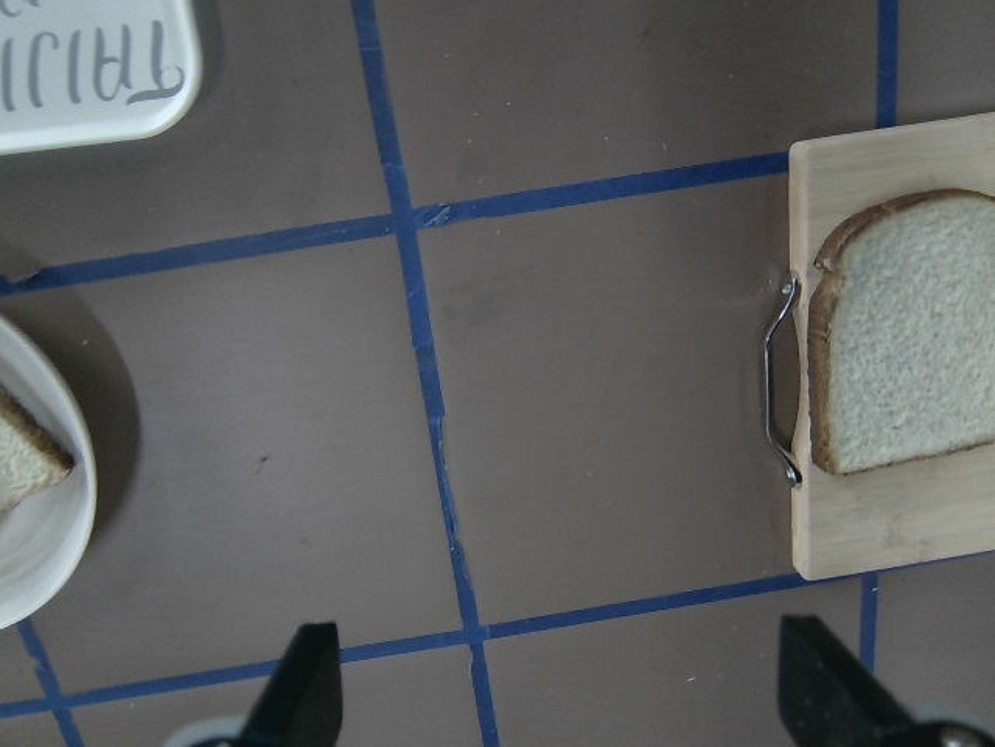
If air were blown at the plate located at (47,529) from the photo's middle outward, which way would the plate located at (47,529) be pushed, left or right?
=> left
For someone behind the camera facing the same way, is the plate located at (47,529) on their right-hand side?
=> no
